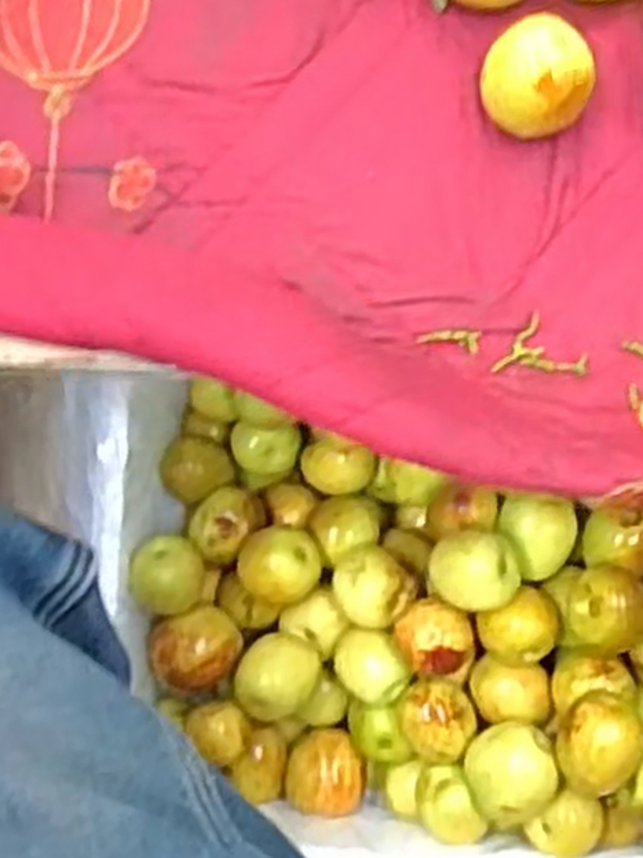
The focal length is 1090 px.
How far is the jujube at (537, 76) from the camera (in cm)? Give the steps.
Endpoints: (537, 13), (537, 141)
True size ≈ 4.2 cm
Size in pixels = 141 - 13 = 128 px
Depth = focal length * true size / size in pixels = 1090 * 4.2 / 128 = 35.8 cm
